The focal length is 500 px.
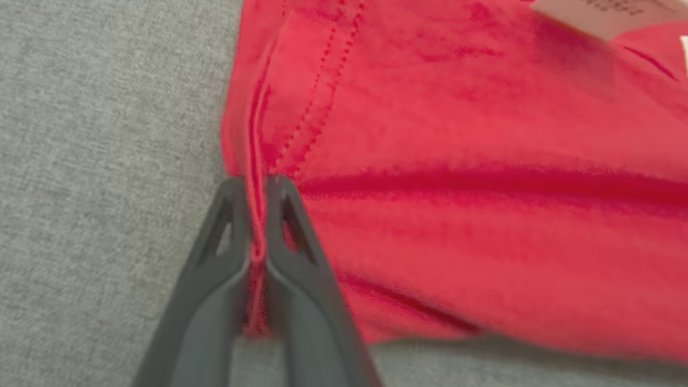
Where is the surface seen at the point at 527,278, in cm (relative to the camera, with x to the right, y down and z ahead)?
(4.1, 1.9, 12.4)

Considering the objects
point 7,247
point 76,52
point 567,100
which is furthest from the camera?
point 567,100

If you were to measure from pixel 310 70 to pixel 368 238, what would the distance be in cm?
4.3

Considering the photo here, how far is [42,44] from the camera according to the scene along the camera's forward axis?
11.8 centimetres

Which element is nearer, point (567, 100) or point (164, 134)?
point (164, 134)

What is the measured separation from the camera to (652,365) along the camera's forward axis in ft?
0.44

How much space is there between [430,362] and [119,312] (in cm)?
7.0

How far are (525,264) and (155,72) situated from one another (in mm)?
103

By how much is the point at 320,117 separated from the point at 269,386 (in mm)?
61

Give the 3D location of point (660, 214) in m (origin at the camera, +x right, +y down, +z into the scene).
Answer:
(0.079, 0.005, 0.142)

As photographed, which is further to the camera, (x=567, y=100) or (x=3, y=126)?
(x=567, y=100)

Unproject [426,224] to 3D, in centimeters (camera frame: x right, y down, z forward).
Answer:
(1.9, 0.7, 12.1)

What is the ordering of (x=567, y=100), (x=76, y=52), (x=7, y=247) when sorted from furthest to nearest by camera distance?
(x=567, y=100), (x=76, y=52), (x=7, y=247)

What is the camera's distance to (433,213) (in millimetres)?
123

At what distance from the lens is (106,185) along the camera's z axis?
0.11m

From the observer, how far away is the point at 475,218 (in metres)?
0.12

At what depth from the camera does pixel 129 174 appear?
112 millimetres

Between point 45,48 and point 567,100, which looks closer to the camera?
point 45,48

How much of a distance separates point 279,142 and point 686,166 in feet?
0.33

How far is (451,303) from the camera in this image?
0.381 feet

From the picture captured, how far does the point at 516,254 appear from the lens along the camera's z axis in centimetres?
12.5

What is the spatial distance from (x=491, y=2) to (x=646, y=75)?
0.170 ft

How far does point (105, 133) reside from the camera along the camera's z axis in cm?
11.4
